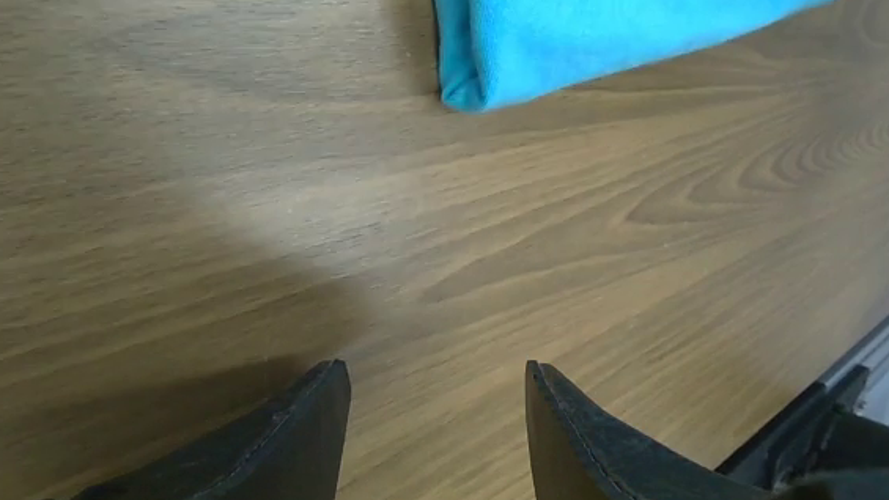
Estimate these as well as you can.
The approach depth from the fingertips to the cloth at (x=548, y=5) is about 6.7 centimetres.
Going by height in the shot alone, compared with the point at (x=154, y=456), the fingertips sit higher.
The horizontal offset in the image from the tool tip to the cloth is 2.7 centimetres right.
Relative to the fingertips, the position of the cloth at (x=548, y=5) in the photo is higher.
